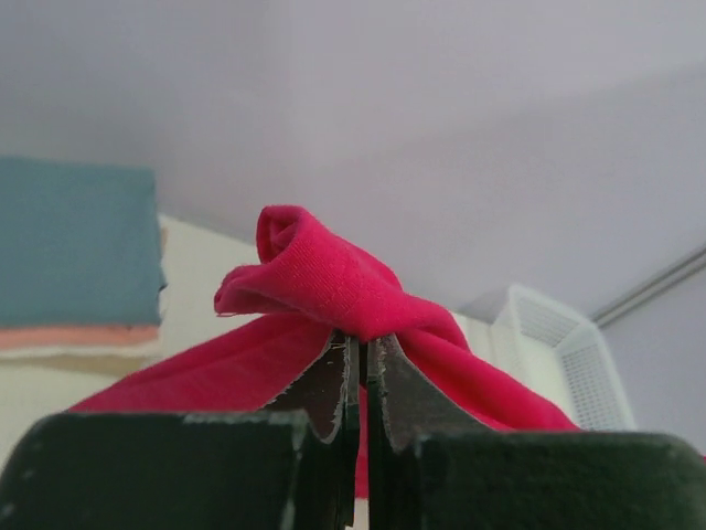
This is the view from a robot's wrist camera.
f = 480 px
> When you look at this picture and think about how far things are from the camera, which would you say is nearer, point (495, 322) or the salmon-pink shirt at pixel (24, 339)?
That's the salmon-pink shirt at pixel (24, 339).
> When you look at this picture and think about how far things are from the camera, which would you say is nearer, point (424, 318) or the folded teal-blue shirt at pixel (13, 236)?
That's point (424, 318).
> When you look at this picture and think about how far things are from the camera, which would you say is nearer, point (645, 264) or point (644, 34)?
That's point (644, 34).
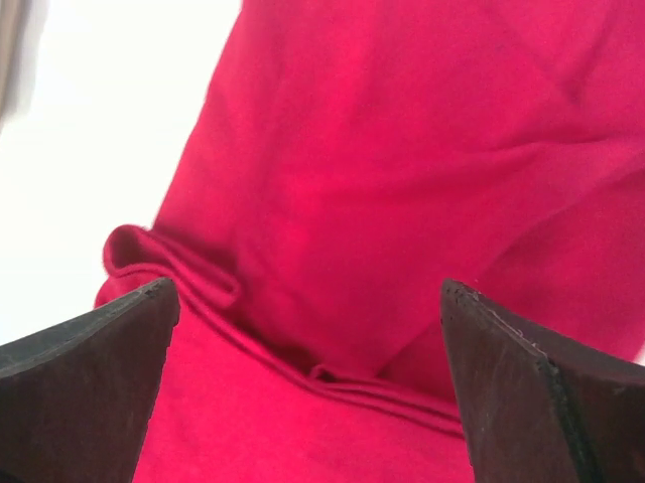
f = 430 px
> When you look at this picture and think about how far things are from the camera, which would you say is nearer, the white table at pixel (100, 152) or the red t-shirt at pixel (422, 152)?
That's the red t-shirt.
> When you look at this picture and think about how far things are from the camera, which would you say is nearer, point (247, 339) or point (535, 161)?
That's point (535, 161).
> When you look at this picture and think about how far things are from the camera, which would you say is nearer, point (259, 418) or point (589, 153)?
That's point (589, 153).
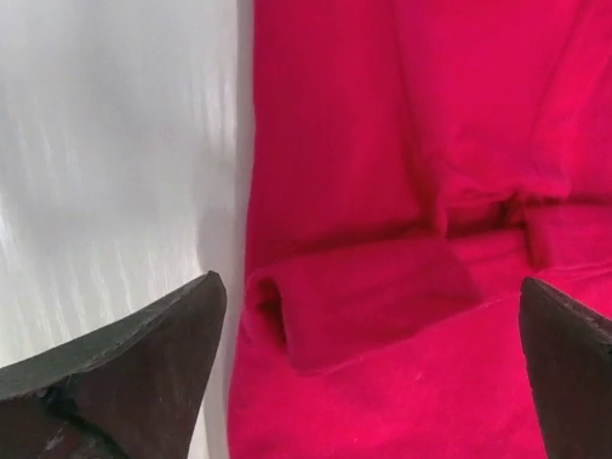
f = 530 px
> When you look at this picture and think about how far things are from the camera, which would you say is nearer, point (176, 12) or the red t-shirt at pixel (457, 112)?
That's point (176, 12).
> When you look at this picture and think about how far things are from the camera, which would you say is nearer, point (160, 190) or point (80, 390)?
That's point (80, 390).
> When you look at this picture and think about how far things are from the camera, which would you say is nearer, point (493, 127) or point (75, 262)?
That's point (75, 262).
